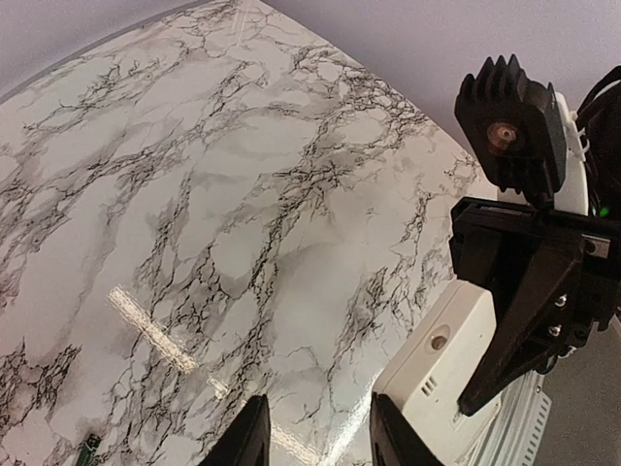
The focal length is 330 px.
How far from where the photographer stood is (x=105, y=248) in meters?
0.25

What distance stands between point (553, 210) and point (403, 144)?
0.33m

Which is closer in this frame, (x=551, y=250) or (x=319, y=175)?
(x=551, y=250)

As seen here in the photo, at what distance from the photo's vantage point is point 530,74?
0.39 m

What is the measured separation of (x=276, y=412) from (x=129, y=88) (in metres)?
0.39

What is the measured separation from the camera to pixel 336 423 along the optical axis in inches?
10.26

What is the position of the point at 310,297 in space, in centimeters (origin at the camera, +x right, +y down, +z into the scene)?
(-0.6, 5.4, 30.3)

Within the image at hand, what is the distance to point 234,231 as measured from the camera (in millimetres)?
304

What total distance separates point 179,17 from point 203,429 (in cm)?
55.7

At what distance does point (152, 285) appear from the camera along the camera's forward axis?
0.842 ft

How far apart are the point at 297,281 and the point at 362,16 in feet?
1.56

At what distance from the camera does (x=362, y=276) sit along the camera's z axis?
33.2 cm

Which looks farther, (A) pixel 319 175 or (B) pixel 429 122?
(B) pixel 429 122

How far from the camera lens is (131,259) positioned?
258 millimetres

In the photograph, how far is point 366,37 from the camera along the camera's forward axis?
50.2cm

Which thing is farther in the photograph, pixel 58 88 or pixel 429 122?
pixel 429 122

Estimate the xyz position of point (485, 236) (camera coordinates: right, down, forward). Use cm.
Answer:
(8.2, -0.2, 14.6)

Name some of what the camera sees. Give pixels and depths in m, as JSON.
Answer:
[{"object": "remote control", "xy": [441, 359], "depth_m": 0.092}]
